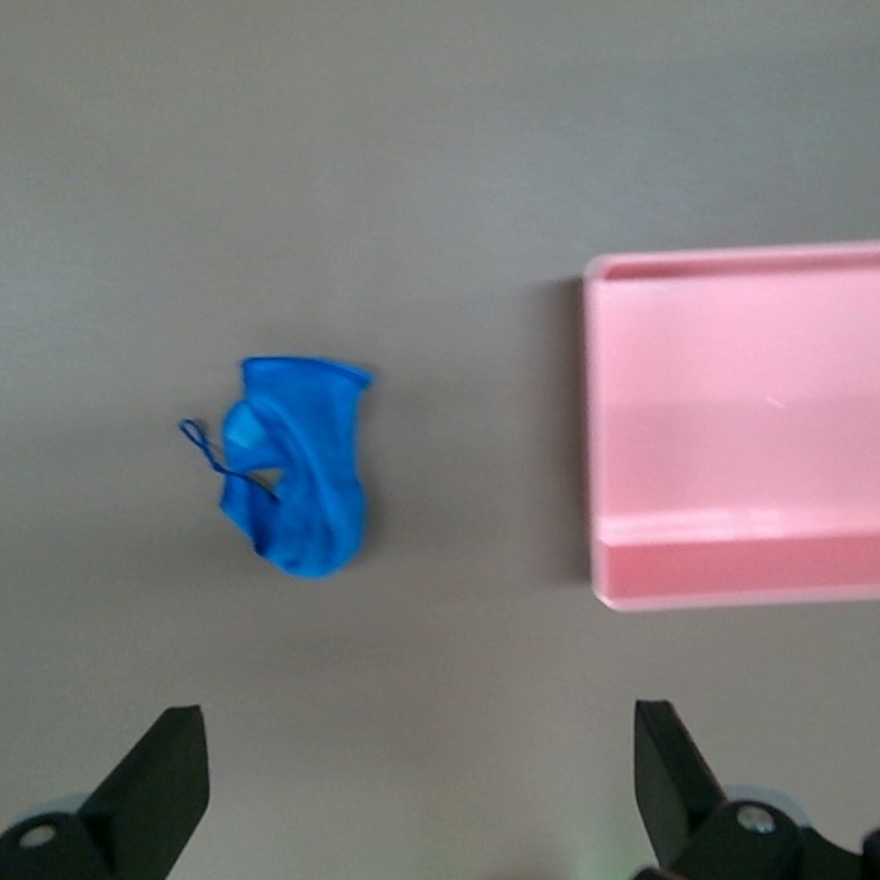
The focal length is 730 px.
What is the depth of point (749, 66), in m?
0.517
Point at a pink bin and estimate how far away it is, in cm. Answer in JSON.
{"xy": [824, 422], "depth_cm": 56.9}
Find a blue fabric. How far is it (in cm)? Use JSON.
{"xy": [291, 422], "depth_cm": 56.1}
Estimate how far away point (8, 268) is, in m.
0.558
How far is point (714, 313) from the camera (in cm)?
55.2
